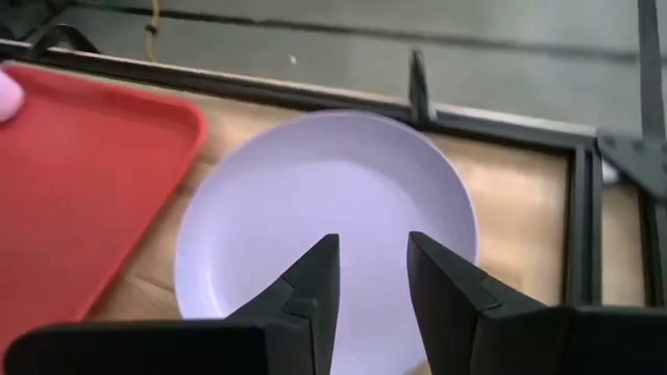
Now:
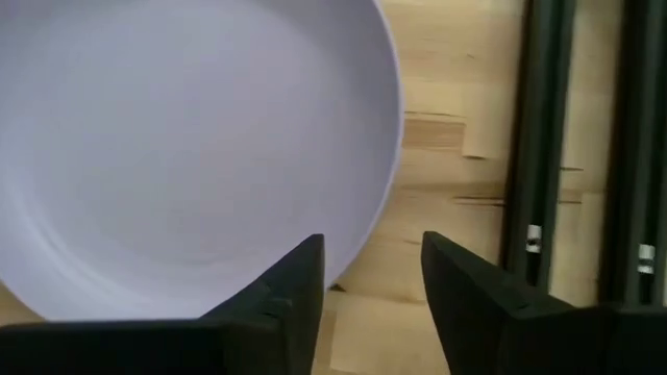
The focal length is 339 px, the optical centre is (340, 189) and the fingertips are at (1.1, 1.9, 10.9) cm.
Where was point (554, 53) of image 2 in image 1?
[588, 237]
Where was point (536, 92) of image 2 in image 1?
[577, 260]
